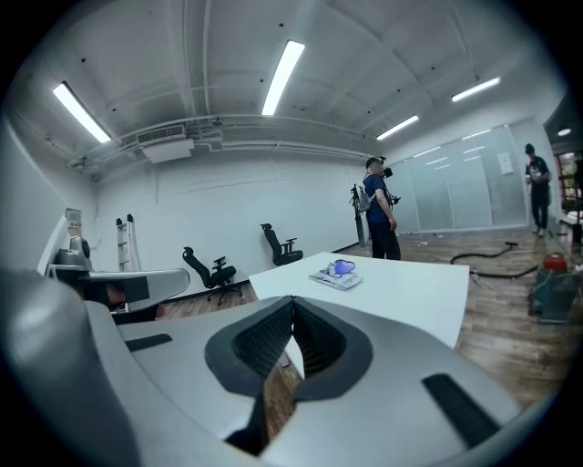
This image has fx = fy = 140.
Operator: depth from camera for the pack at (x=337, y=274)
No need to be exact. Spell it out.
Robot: fifty-two centimetres
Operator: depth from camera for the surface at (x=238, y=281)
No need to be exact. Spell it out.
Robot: two hundred fifty-four centimetres
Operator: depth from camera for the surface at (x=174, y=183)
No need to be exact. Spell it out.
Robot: two hundred eighteen centimetres
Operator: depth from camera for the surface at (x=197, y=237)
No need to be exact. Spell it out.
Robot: two hundred thirty-two centimetres
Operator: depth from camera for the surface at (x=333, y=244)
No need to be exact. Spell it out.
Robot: three hundred forty-eight centimetres
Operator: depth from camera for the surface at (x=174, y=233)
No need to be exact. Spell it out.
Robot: two hundred sixteen centimetres
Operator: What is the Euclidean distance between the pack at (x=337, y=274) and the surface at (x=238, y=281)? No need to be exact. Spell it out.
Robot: two hundred fifty-three centimetres
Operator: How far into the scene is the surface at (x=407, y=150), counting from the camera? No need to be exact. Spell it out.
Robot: three hundred three centimetres
